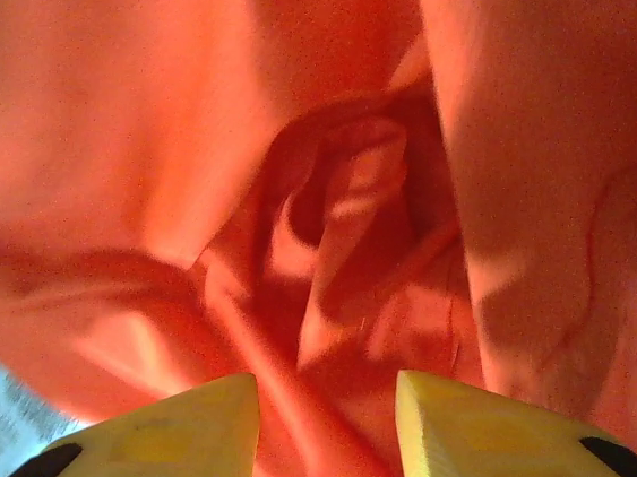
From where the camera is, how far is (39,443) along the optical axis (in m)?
0.247

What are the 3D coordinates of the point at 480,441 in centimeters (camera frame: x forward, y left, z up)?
(7.1, -2.6, -3.3)

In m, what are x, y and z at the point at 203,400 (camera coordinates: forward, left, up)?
(0.079, 0.021, -0.029)

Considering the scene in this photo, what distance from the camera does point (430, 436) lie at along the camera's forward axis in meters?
0.069

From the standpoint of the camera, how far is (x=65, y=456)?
62mm

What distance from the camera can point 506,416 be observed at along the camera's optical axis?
0.072m

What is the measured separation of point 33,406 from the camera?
24.6 centimetres

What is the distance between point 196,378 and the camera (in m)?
0.166

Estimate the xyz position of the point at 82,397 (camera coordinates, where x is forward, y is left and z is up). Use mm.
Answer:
(198, 105, -71)

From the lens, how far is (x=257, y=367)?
0.152m

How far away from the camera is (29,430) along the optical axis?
248mm

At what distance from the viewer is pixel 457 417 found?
0.235 ft

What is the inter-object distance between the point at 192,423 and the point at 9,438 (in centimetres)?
25.2

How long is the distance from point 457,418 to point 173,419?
0.152 feet

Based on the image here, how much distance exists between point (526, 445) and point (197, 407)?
5.3cm

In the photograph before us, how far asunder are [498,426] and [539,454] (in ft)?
0.036
